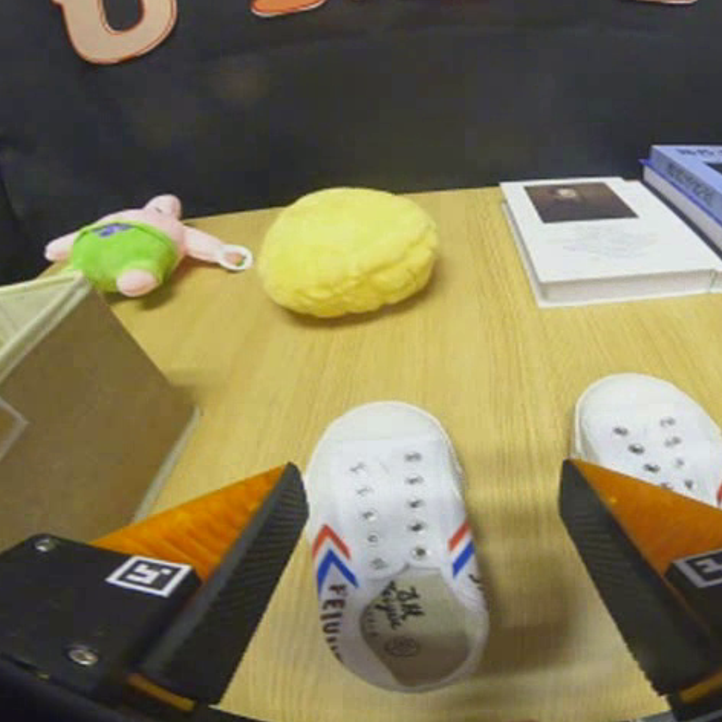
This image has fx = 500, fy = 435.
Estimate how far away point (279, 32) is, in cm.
65.9
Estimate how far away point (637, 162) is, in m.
0.771
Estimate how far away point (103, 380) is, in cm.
24.1
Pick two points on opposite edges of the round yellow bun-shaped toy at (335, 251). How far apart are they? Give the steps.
Actual size ~ 15.4 cm
Opposite edges: (255, 264), (437, 237)
Size in the image = sqrt((437 - 255)**2 + (264 - 237)**2) = 184 px
